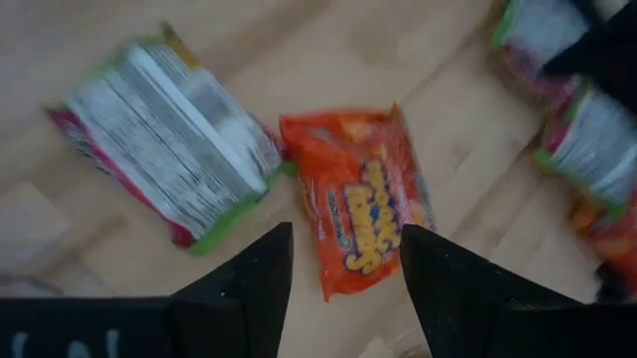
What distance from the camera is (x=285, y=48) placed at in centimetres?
28.6

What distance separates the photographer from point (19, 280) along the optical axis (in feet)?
0.684

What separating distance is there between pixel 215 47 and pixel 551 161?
0.363 metres

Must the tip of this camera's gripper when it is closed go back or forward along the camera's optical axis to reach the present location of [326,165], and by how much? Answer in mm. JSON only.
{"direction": "forward", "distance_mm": 137}

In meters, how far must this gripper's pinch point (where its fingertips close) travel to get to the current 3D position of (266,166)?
0.144

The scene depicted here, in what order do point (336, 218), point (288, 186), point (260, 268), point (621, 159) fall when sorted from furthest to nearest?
1. point (621, 159)
2. point (288, 186)
3. point (336, 218)
4. point (260, 268)

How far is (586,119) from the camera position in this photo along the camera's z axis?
1.175 ft

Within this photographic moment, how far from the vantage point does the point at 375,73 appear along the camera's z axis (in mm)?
315

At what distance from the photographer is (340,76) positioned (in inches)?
11.88

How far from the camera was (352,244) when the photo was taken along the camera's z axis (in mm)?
246

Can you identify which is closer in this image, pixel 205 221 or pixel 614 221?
pixel 205 221

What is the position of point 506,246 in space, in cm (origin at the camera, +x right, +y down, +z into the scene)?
(20.4, 7.1, 35.2)

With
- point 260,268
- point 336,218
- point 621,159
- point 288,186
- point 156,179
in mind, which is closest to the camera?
point 260,268

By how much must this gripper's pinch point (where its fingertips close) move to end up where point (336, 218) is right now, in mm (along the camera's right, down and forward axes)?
(2, 9, 139)

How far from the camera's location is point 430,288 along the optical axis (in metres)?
0.081

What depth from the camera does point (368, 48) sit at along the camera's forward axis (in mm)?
315

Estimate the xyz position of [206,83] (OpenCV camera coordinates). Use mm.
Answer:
(-81, -70, 227)

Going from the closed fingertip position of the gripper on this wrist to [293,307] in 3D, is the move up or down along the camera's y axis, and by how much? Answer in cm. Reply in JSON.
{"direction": "down", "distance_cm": 8.6}

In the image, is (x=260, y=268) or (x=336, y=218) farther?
(x=336, y=218)

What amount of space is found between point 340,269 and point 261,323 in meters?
0.187

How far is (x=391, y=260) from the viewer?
10.33 inches

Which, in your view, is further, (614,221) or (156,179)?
(614,221)

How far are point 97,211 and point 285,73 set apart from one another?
18.2 cm

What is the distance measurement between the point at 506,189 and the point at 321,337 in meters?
0.256

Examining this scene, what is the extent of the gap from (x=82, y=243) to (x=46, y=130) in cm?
8.2

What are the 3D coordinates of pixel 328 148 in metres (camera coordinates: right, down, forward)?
(0.006, -0.026, 0.247)

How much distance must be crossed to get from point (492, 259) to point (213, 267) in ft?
0.933
